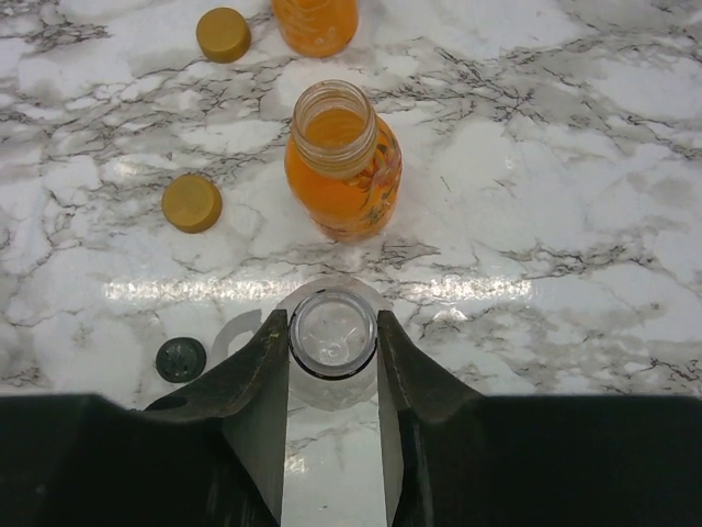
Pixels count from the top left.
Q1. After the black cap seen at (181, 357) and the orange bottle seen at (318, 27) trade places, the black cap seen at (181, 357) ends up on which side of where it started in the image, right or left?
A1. right

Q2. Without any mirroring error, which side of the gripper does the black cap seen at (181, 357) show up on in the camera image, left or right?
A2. left

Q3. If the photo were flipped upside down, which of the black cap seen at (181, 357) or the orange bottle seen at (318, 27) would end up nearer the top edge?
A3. the black cap

